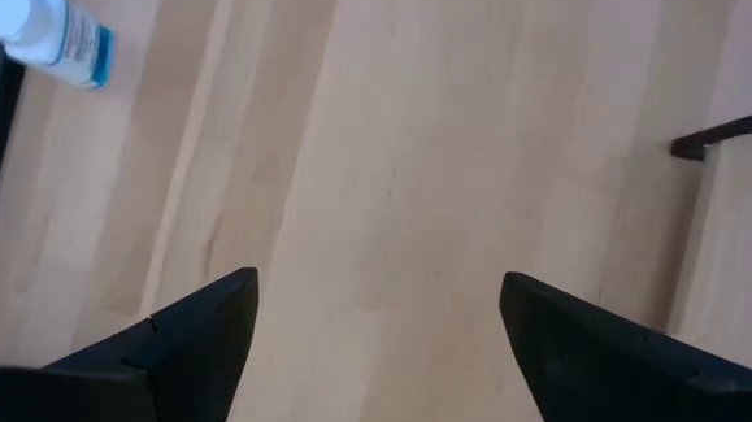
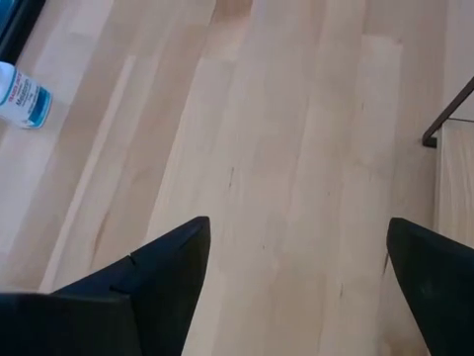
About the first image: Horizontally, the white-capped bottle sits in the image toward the left.
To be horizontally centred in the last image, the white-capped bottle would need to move right.
